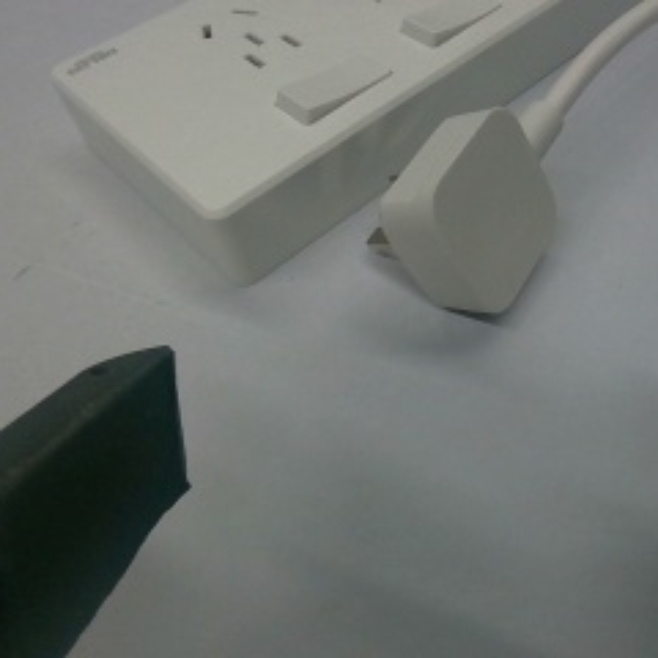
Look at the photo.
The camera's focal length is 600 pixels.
Give the depth of the strip relative to the camera.
Options: 14.9 cm | 25.4 cm | 8.8 cm
14.9 cm

Tell me the width of the plug in the real world.
Options: 6.3 cm | 1.3 cm | 3.7 cm | 2.2 cm
3.7 cm

Give the 3D distance separating the plug at (470, 206) and the strip at (286, 94).
Options: 6.1 cm | 11.0 cm
6.1 cm

What's the depth of the plug in this frame?
Options: 12.2 cm | 1.4 cm | 2.9 cm | 6.0 cm
12.2 cm

